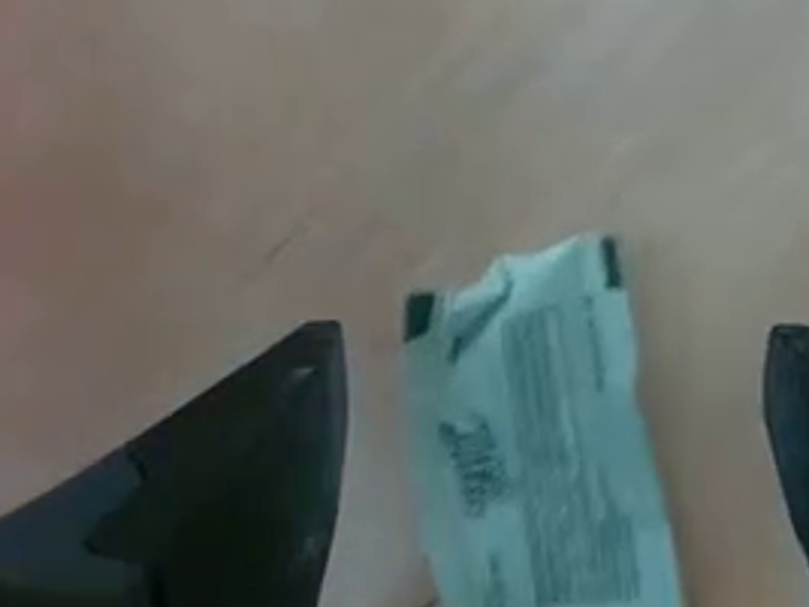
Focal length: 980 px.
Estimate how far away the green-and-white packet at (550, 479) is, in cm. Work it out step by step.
Real size ~ 3.0 cm
Opposite edges: (420, 503), (651, 461)
Size in the image = sqrt((651 - 420)**2 + (503 - 461)**2) = 235 px
Distance = focal length * real size / size in the image = 980 * 3.0 / 235 = 12.5 cm
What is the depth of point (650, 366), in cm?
12.5
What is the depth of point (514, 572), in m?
0.126
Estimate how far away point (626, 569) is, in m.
0.126
